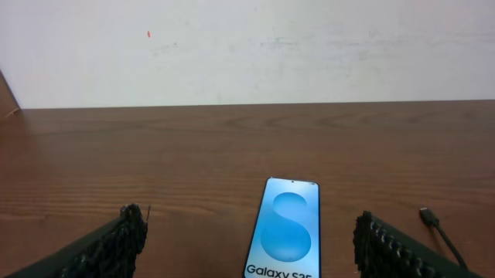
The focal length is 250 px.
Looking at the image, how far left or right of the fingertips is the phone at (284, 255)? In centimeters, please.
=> It comes to 3.6 cm right.
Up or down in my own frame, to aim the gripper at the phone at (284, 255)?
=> Move the gripper down.
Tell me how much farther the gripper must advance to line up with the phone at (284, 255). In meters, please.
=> The phone at (284, 255): 0.108 m.
